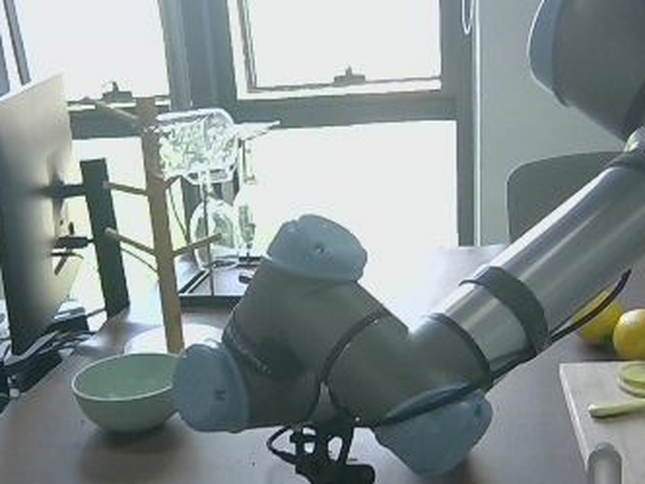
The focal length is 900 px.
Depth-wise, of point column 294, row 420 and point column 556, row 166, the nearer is point column 294, row 420.
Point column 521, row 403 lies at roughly 39.3 inches from the camera.
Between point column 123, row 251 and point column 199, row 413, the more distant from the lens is point column 123, row 251.
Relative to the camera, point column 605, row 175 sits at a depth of 31.6 inches.
